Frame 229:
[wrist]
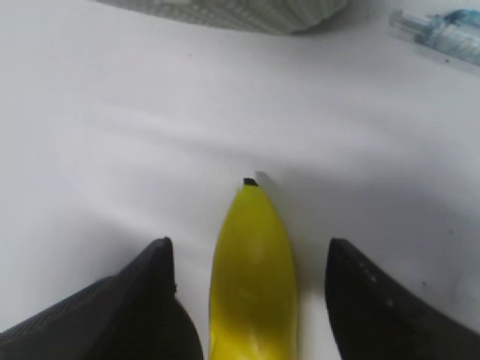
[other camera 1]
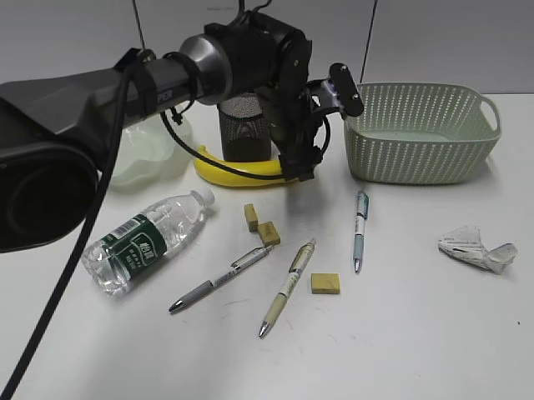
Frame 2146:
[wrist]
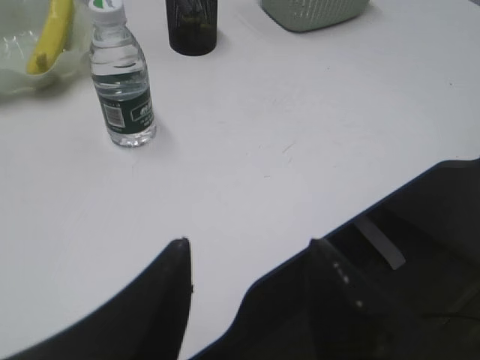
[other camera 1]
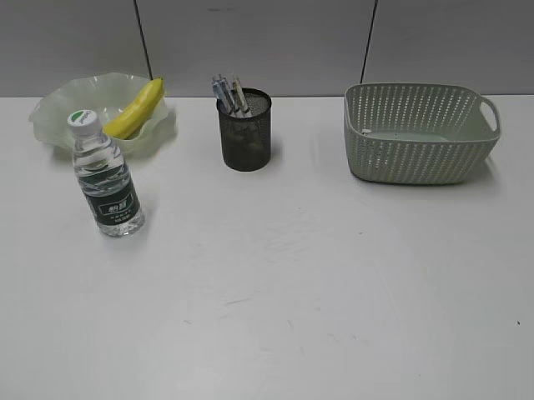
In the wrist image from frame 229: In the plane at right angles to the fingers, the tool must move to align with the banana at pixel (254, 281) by 0.1 inches to the right and 0.4 inches down.
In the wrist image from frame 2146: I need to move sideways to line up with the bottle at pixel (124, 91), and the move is 5.0 inches to the left.
